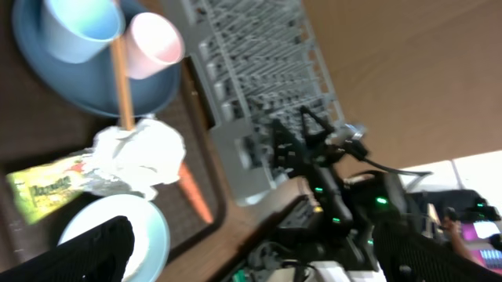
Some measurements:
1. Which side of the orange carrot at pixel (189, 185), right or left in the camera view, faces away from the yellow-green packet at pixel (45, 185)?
right
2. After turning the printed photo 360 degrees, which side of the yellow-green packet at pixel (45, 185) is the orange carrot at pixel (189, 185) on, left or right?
right
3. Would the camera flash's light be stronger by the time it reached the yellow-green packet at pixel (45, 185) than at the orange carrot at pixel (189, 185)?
yes
